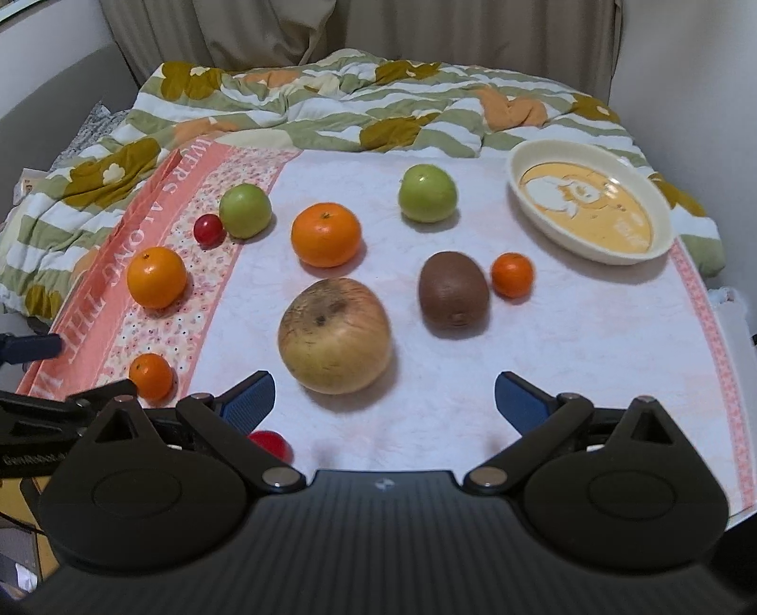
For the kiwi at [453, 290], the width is 5.0 centimeters.
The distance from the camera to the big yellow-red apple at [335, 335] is 19.6 centimeters.
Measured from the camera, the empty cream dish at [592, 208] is 33.2 centimeters away.
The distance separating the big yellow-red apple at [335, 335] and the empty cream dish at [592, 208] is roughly 31.1 centimeters.
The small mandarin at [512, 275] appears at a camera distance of 25.7 centimeters.
